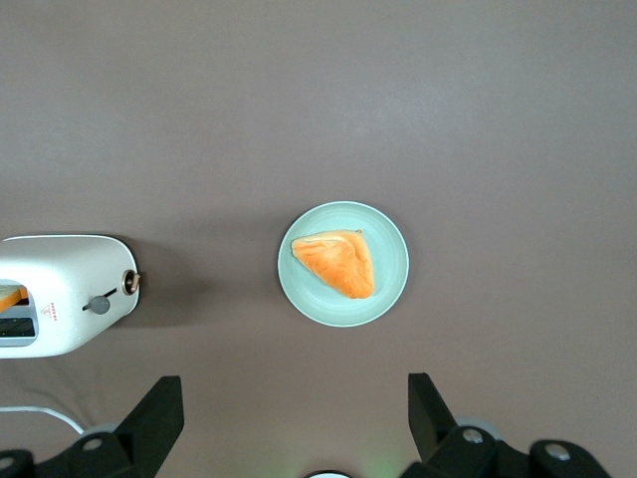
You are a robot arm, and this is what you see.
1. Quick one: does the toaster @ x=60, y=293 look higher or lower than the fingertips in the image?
higher
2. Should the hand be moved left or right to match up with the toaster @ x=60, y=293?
left
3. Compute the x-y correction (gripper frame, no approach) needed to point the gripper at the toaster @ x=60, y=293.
left by 12.2 inches / down by 2.0 inches
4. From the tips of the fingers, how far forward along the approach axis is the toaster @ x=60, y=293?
11.8 inches
